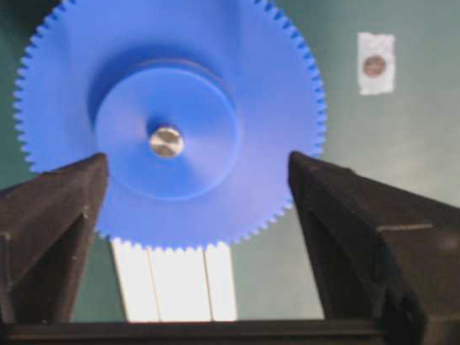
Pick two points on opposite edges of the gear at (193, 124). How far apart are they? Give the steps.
Real span ≈ 11.0 cm
Edges: (63, 2), (282, 208)
Span in pixels = √((282 - 63)² + (208 - 2)²) = 301 px
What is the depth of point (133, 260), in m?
0.303
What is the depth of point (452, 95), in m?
0.278
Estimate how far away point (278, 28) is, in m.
0.182
